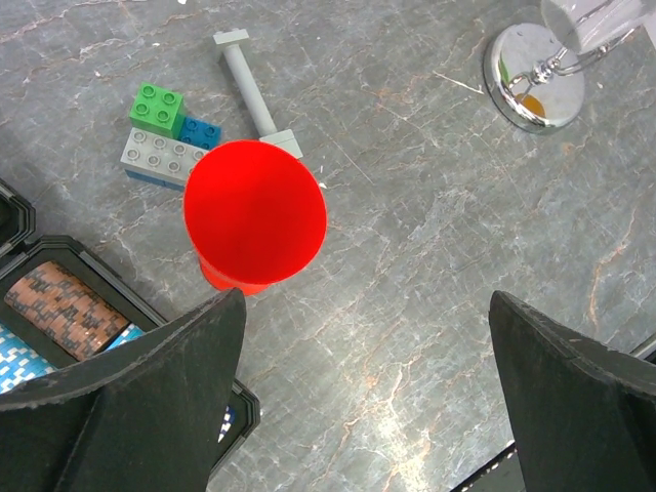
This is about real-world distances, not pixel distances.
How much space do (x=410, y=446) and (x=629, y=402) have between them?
40.1cm

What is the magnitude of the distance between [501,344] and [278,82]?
1.301 feet

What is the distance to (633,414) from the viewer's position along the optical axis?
0.064m

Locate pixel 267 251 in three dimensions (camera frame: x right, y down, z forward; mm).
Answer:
(-38, 4, 291)

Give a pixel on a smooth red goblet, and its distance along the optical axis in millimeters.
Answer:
[255,210], 320 millimeters

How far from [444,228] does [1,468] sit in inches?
17.82

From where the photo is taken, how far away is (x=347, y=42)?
1.597 ft

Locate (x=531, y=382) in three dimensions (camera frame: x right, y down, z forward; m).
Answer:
(0.051, 0.034, 0.105)

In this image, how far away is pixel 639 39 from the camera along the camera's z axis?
2.029 ft

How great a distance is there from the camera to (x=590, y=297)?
51.1 cm

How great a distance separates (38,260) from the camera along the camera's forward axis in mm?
332

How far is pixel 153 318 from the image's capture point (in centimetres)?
34.3

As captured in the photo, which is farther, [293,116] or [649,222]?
[649,222]

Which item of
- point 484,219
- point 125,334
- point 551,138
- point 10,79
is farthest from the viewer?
point 551,138

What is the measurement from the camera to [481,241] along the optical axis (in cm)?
48.5

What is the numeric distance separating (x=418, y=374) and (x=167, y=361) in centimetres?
37.9

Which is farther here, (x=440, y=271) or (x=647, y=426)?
(x=440, y=271)

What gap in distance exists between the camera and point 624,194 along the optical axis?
0.555 meters
